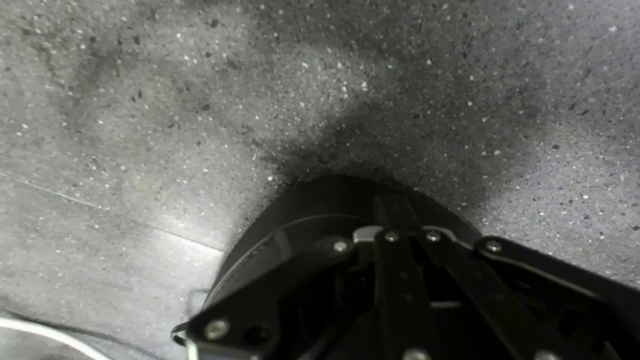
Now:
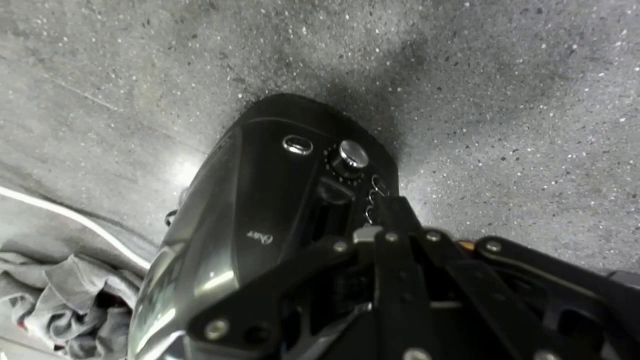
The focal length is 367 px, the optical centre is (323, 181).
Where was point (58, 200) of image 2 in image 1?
[31, 317]
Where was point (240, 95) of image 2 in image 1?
[270, 177]
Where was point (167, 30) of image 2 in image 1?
[167, 103]
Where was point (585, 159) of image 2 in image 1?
out of view
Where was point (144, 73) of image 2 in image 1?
[137, 161]
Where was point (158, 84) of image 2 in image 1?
[157, 173]
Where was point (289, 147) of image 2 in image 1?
hidden
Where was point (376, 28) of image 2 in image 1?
[472, 74]
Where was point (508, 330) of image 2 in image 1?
on the gripper
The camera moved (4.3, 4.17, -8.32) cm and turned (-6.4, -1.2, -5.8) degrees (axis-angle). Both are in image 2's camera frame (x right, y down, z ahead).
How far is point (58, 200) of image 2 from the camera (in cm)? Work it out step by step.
Match in image 1: (31, 317)
Lens distortion: small
Corrected for the turn = (31, 317) rotated by (6.4, 1.2, 5.8) degrees = (42, 242)
Disparity in y = 242 − 200 = 42 px
Pixels from centre = 242 − 181 = 61 px
Depth = (focal length × move down − pixels from centre × move ahead) ÷ disparity = (367 × 4.17 − 61 × (-8.32)) ÷ 42 = (1530.39 − (-507.52)) ÷ 42 = 2037.91 ÷ 42 = 48.5 cm
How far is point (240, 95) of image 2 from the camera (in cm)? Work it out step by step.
Match in image 1: (270, 177)
Lens distortion: small
Corrected for the turn = (270, 177) rotated by (6.4, 1.2, 5.8) degrees = (280, 131)
Disparity in x = 280 − 240 = 40 px
Pixels from centre = 280 − 323 = -43 px
Depth = (focal length × move right − pixels from centre × move ahead) ÷ disparity = (367 × 4.3 − (-43) × (-8.32)) ÷ 40 = (1578.1 − 357.76) ÷ 40 = 1220.34 ÷ 40 = 30.5 cm
